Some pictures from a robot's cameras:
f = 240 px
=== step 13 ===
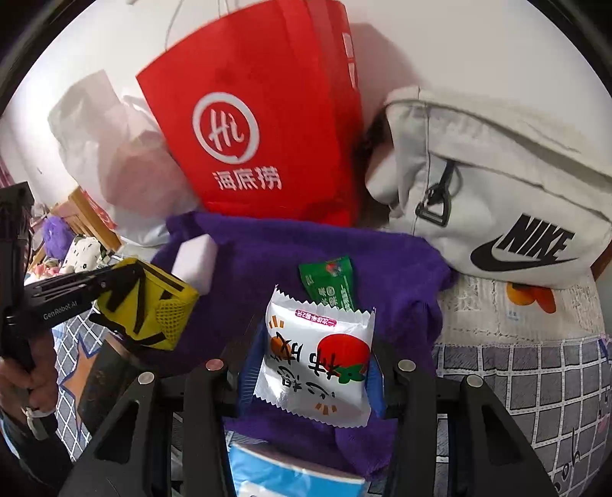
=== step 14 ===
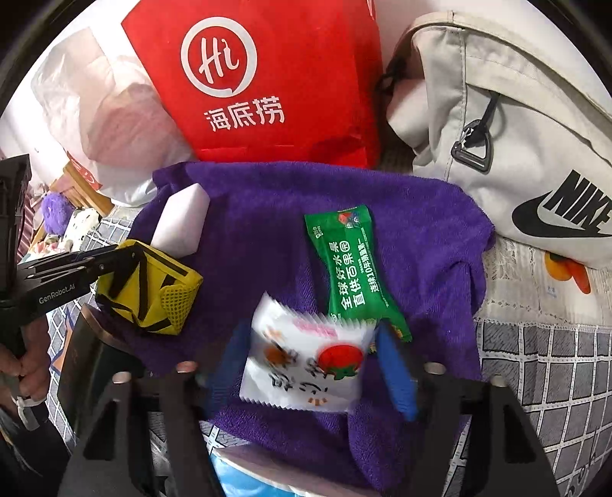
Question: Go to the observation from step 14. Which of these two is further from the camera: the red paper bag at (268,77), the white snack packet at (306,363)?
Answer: Between the white snack packet at (306,363) and the red paper bag at (268,77), the one that lies farther from the camera is the red paper bag.

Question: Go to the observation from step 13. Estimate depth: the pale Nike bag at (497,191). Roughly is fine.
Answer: The camera sees the pale Nike bag at (497,191) at a depth of 14 cm.

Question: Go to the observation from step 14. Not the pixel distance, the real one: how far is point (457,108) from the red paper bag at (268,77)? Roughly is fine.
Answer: Straight-line distance, point (457,108) to the red paper bag at (268,77): 15 cm.

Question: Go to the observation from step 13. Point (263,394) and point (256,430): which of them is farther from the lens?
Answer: Of point (263,394) and point (256,430), the one with the larger depth is point (256,430).

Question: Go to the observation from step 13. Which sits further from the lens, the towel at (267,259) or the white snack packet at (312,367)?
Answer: Of the pair the white snack packet at (312,367) and the towel at (267,259), the one farther out is the towel.

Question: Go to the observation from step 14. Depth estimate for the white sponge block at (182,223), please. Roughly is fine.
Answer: The z-distance from the camera to the white sponge block at (182,223) is 20 cm.

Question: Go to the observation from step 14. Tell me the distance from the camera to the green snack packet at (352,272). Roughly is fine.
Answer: The green snack packet at (352,272) has a depth from the camera of 17 cm.

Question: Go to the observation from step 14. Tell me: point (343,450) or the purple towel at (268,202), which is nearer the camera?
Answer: Of the two, point (343,450) and the purple towel at (268,202), the one nearest the camera is point (343,450).

